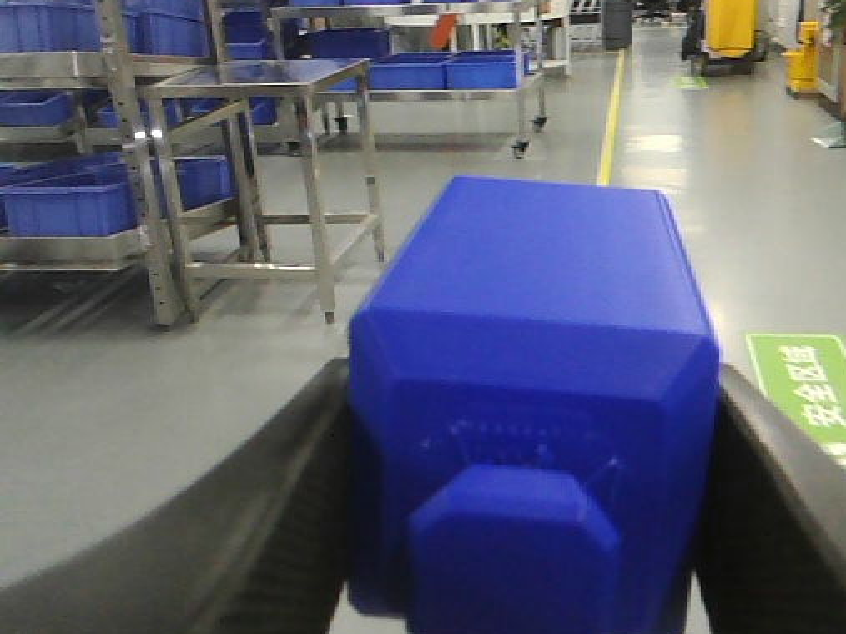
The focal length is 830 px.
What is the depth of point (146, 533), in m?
0.076
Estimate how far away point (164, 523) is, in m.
0.078
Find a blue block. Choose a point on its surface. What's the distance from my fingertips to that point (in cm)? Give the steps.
Where the fingertips would meet: pixel (535, 421), depth ≈ 12.0 cm
Blue block: pixel (526, 327), depth ≈ 9.7 cm
Ahead = object depth - fingertip depth = 9.7 - 12.0 = -2.3 cm
Right of the fingertips ≈ -0.1 cm
Down from the fingertips ≈ -1.7 cm
Distance = √(ahead² + right² + down²) = √((-2.3)² + (-0.1)² + (-1.7)²) = 2.9 cm
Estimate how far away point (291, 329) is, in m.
2.668
